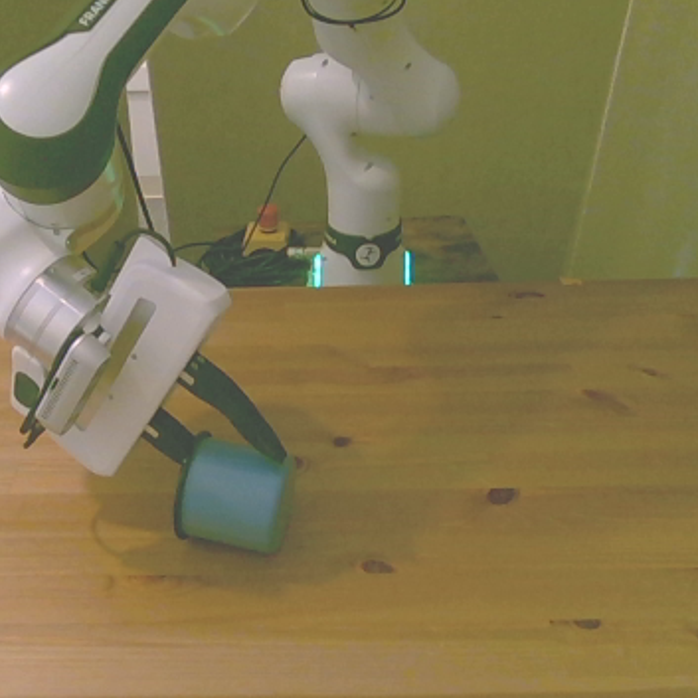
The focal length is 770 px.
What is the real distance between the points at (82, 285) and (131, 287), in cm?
4.7
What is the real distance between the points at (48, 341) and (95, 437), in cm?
9.9
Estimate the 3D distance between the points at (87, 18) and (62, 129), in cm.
9.7
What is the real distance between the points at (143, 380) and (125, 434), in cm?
5.5
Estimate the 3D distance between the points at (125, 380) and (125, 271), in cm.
8.8
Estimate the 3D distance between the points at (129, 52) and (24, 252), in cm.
16.4
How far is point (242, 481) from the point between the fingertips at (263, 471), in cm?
2.4
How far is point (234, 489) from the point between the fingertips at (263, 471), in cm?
2.7
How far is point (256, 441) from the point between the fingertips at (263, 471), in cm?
3.5
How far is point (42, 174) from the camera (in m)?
0.52
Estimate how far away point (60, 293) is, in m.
0.57
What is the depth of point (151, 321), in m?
0.56
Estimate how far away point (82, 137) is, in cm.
51.5
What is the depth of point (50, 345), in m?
0.57
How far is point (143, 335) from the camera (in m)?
0.57
